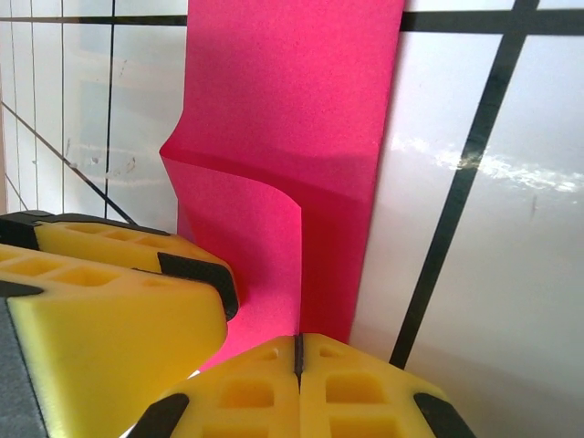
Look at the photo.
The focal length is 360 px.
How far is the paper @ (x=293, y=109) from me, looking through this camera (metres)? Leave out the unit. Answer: 0.100
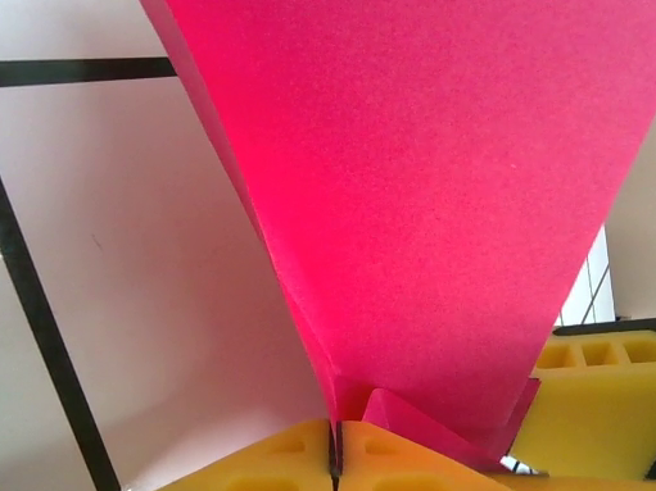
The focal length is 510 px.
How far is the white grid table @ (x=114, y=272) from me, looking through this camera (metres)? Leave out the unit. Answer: 0.093
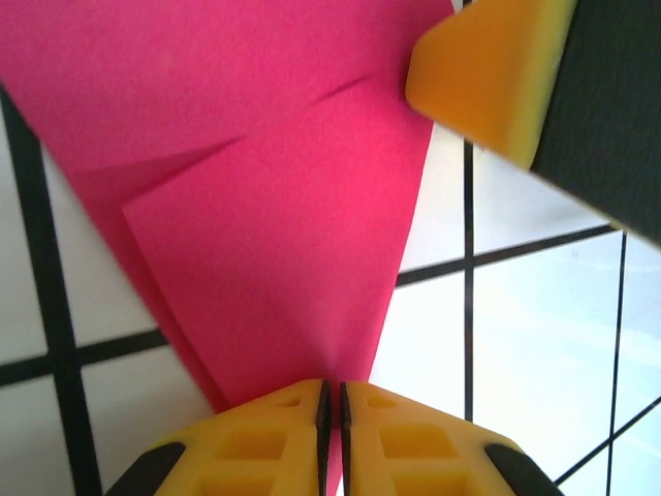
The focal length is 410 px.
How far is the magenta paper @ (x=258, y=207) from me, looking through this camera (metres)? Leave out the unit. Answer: 0.082
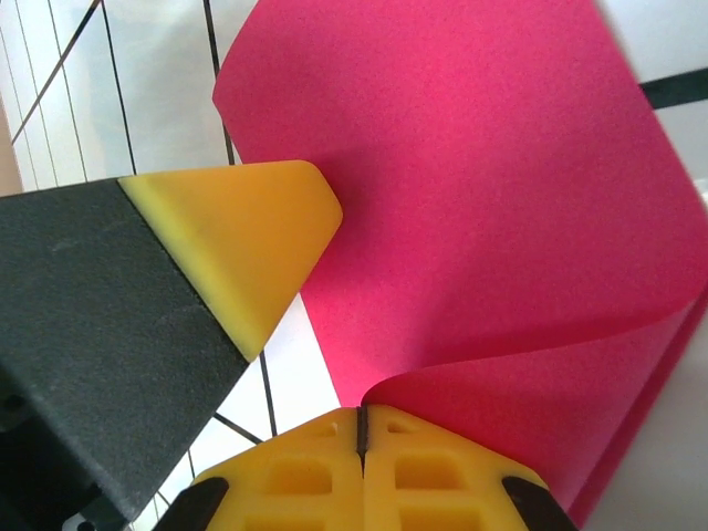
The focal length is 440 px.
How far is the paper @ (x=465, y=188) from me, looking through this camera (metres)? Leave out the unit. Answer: 0.084
